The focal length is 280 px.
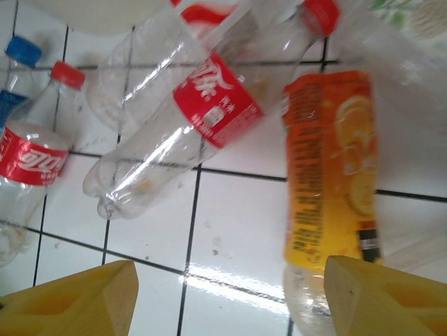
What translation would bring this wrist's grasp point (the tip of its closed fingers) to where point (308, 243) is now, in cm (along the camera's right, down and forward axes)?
(5.0, 0.9, 7.4)

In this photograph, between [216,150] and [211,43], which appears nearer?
[211,43]

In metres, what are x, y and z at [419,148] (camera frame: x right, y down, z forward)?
(0.143, -0.016, 0.200)

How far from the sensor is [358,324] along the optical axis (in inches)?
2.80

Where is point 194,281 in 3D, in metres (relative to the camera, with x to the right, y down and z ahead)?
(-0.027, 0.103, 0.256)

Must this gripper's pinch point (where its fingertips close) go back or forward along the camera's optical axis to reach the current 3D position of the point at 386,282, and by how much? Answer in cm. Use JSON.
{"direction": "back", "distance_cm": 2.3}

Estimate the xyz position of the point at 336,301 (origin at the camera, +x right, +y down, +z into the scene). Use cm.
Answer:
(3.5, 4.0, 8.3)

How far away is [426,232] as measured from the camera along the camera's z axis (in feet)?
0.641

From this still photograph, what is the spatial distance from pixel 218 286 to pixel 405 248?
0.153m

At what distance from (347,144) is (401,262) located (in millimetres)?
106

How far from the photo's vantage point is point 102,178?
23.7 cm

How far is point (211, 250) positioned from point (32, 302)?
0.194 meters

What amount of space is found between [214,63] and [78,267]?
266 millimetres

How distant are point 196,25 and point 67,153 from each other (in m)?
0.204

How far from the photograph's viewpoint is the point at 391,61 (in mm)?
168

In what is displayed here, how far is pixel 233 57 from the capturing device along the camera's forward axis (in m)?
0.226

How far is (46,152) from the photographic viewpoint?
276 mm

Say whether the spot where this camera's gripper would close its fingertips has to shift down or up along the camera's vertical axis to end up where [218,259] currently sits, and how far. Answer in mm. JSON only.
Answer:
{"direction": "down", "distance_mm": 45}

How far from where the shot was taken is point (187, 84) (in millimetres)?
202

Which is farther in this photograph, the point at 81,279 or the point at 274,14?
the point at 274,14

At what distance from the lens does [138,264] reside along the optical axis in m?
0.279

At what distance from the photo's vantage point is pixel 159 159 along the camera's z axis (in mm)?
220

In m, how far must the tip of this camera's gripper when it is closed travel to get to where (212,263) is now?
0.166

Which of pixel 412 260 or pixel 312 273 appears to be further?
pixel 412 260

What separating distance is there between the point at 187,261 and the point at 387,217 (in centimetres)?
17.4

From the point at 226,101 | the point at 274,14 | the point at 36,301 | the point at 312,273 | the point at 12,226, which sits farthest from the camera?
the point at 12,226

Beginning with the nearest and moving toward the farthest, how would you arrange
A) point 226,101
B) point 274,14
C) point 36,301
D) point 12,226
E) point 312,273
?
point 36,301 → point 312,273 → point 226,101 → point 274,14 → point 12,226
